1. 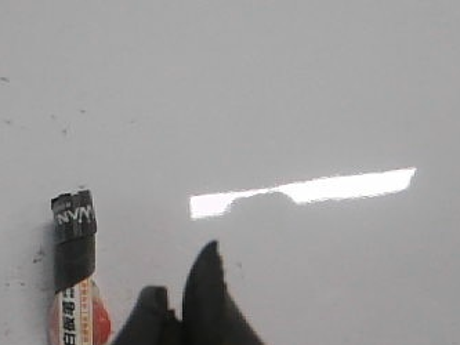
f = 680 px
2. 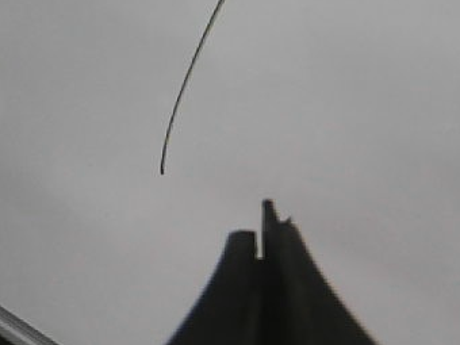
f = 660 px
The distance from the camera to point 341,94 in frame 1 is 367 mm.
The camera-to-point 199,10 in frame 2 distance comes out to 399 mm.
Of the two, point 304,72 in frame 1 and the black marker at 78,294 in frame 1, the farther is point 304,72 in frame 1.
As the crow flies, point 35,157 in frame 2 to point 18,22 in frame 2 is 93 mm.
